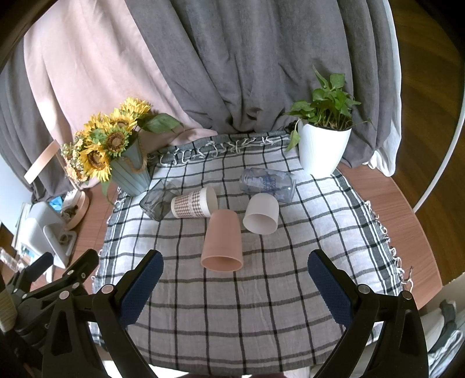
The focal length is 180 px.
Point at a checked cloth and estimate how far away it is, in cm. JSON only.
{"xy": [261, 304], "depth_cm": 27.1}
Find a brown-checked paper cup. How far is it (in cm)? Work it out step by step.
Position in the image: (193, 201)
Edges: (190, 192), (198, 218)
Size in the image = sqrt((198 - 190)^2 + (218 - 192)^2) = 27 px
Physical size ≈ 5.9 cm
Depth = focal length * physical size / size in the image = 180 * 5.9 / 27 = 39.3 cm
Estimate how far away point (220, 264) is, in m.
0.320
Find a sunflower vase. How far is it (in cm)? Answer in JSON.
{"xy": [131, 171], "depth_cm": 42.8}
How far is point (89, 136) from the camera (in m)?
0.282
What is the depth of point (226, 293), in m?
0.293
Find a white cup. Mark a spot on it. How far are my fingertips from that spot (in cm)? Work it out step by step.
Where the fingertips would meet: pixel (236, 249), depth ≈ 12.9 cm
White cup: pixel (261, 213), depth ≈ 32.0 cm
Ahead = object depth - fingertip depth = 32.0 - 12.9 = 19.1 cm
Right of the fingertips ≈ 4.7 cm
Down from the fingertips ≈ -1.2 cm
Distance = sqrt(ahead^2 + right^2 + down^2) = sqrt(19.1^2 + 4.7^2 + (-1.2)^2) = 19.7 cm
